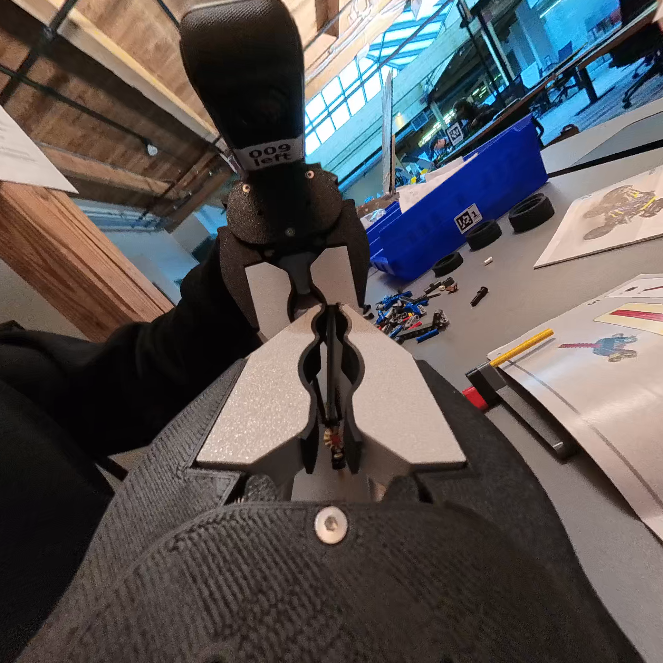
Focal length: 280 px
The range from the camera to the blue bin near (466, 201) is 44.5 cm.
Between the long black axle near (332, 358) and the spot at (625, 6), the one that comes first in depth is the long black axle near (332, 358).
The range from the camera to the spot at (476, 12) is 305.7 cm.
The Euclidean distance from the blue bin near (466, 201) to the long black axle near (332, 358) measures 42.6 cm.
